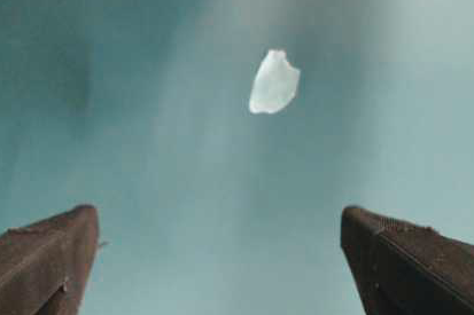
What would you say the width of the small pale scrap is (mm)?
12 mm
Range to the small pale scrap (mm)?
199 mm
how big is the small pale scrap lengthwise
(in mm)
17 mm
